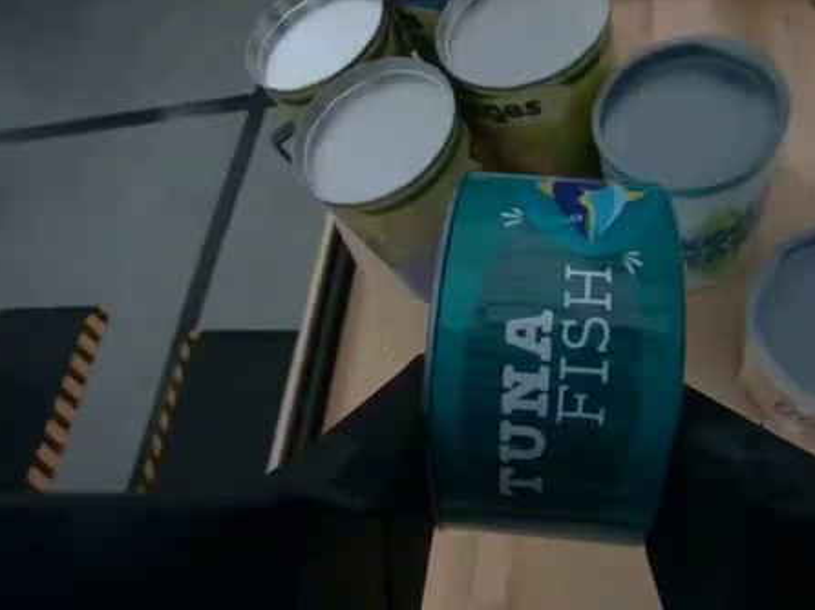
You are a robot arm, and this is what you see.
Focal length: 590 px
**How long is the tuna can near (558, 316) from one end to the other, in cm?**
I'd guess 5cm.

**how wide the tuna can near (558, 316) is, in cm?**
About 3cm, judging by the image.

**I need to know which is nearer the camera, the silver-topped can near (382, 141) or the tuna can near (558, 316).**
Pretty sure it's the tuna can.

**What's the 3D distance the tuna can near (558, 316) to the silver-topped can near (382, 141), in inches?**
Close to 6in.

